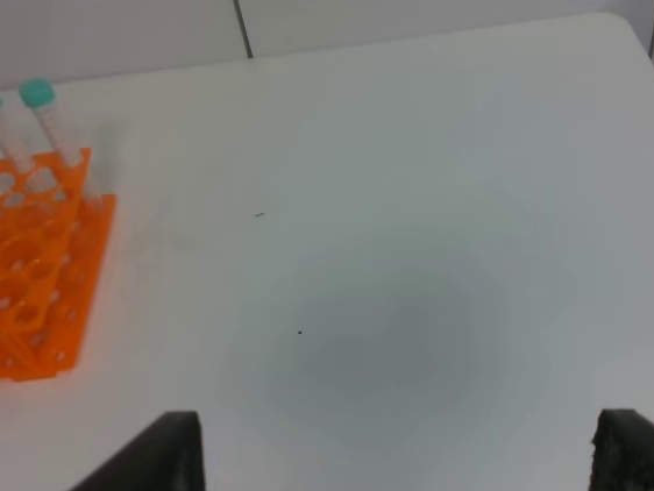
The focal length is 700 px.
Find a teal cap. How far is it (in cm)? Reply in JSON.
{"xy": [37, 92], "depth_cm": 47.0}
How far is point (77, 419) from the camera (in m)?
0.43
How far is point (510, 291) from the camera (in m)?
0.46
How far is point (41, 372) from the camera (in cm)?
45.7
